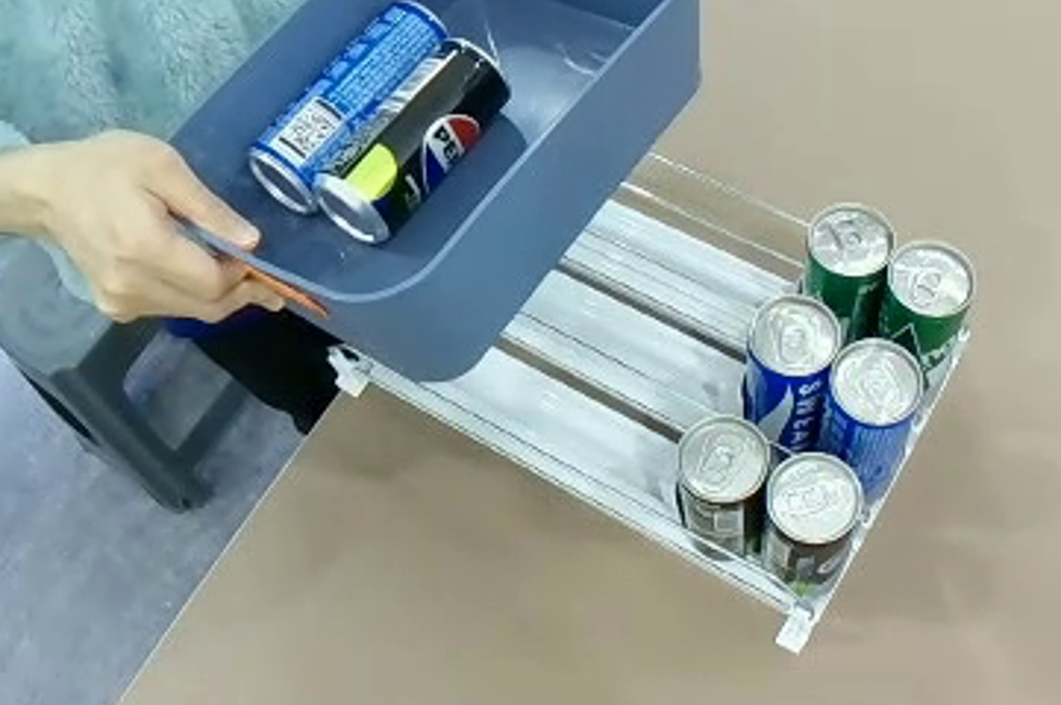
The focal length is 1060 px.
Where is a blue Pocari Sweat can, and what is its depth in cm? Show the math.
Location: (795, 339)
Opposite edges: (747, 363), (828, 380)
Span in the image = √((828 − 747)² + (380 − 363)²) = 83 px
True span ≈ 4.6 cm
Distance = focal length × true span / span in the image = 1060 × 4.6 / 83 = 58.7 cm
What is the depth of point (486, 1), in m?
0.648
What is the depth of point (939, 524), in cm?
66.0
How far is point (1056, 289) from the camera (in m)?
0.713
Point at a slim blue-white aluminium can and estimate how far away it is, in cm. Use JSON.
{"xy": [874, 406], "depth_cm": 55.0}
